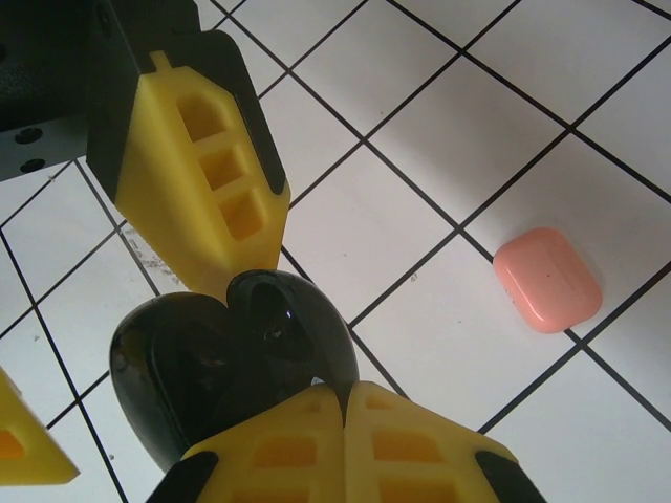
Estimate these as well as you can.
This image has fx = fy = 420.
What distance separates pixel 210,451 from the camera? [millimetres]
I'd say 64 mm.
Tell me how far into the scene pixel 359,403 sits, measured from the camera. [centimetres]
The depth is 7.9 cm.
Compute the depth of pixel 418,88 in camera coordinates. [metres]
Somewhere near 0.314 m.
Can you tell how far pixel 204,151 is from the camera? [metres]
Approximately 0.088 m.
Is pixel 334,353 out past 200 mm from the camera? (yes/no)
no
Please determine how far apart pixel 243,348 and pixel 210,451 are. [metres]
~0.027 m
